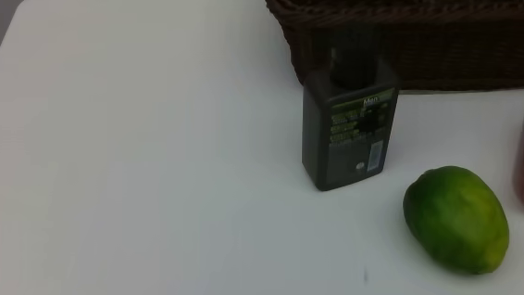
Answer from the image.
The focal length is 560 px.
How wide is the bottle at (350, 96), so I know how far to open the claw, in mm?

Around 56mm.

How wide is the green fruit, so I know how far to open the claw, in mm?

Around 71mm.

